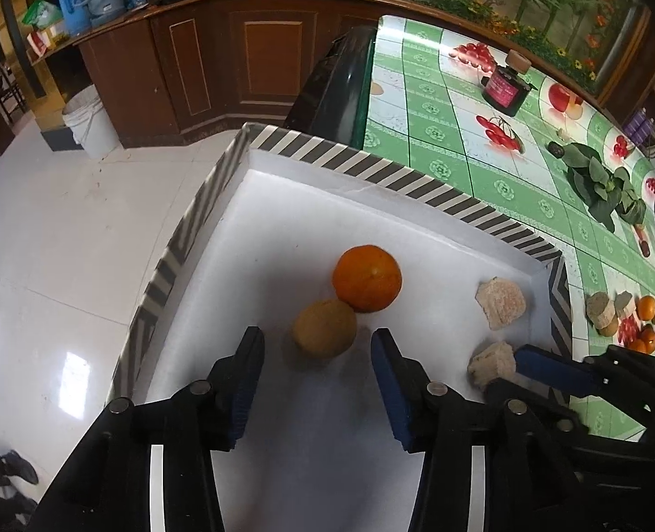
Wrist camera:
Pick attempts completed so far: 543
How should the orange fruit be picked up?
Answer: Gently, without squeezing it hard
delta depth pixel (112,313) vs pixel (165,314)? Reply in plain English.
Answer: 71.3cm.
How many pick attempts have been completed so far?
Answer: 543 pick attempts
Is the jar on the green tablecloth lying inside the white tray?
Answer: No, the jar is on the table outside the tray.
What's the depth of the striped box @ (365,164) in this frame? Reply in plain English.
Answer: 14.5cm or so.
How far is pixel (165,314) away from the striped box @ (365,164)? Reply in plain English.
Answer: They're about 12.6cm apart.
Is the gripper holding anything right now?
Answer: No, its jaws are open and nothing is held between them.
